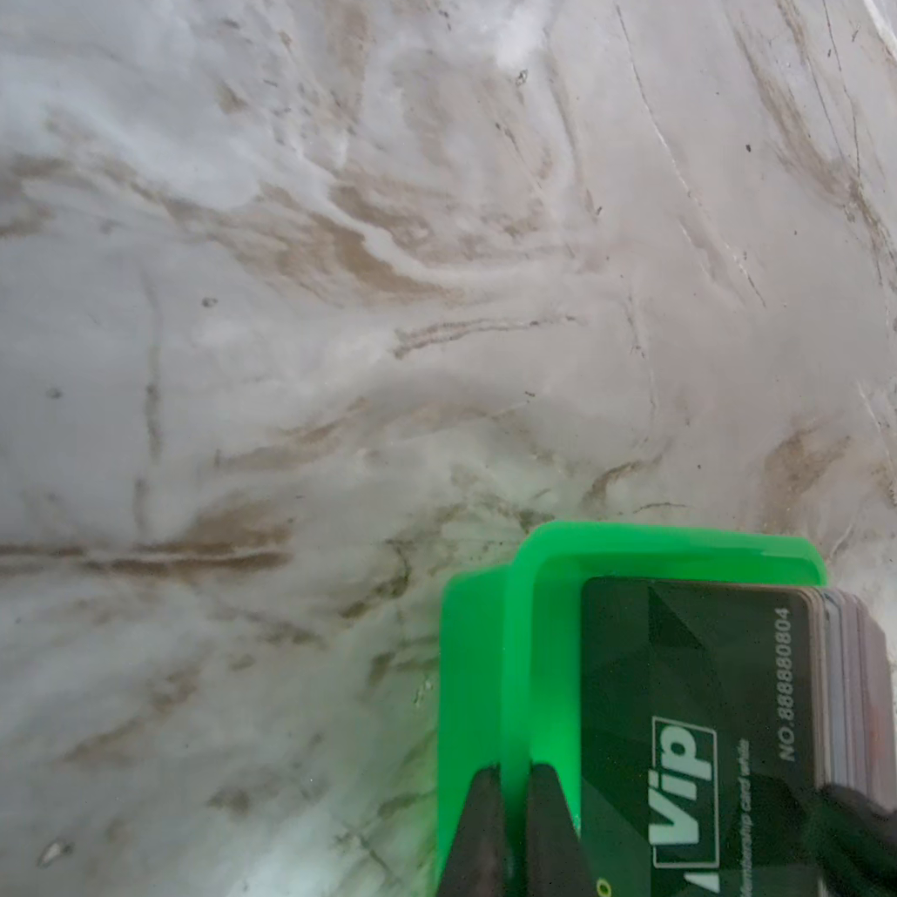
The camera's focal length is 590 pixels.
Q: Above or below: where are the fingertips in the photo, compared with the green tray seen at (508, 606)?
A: The fingertips appear below the green tray seen at (508, 606) in the photo.
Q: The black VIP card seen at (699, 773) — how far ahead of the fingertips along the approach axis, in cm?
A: 2.2 cm or so.
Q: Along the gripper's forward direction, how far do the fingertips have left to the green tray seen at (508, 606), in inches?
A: 0.4 in or so.
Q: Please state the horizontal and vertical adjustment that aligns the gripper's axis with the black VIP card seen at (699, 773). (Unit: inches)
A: Shift 1.6 in right and 0.8 in down.
